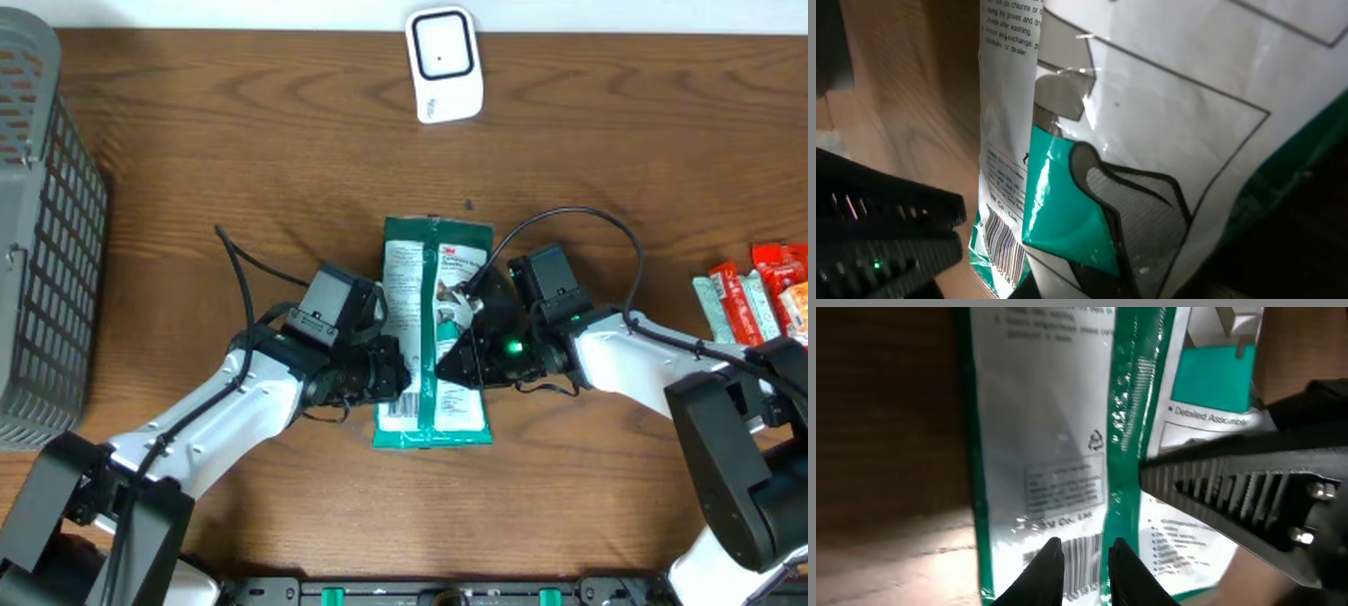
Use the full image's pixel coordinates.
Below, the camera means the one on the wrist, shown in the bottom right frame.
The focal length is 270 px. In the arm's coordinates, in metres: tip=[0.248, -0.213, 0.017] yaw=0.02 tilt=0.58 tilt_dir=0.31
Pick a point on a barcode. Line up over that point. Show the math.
Barcode: at (1081, 555)
Where the gripper would land: (1055, 525)
Error right in the picture ≈ 0.012 m
Error up in the picture ≈ -0.018 m
Picture right, in the arm's axes = (cos(yaw), sin(yaw)) = (cos(0.02), sin(0.02)) = (1.000, 0.020)
Picture up, in the arm's axes = (-sin(yaw), cos(yaw)) = (-0.020, 1.000)
Move = error right · picture right + error up · picture up = 0.012 · (1.000, 0.020) + (-0.018) · (-0.020, 1.000) = (0.012, -0.018) m
Target = tip + move = (0.248, -0.213) + (0.012, -0.018) = (0.260, -0.231) m
Length of the move = √(0.012² + (-0.018)²) = 0.022 m
Lined up to begin with (within 0.02 m)? 0.022 ≥ 0.02, so no
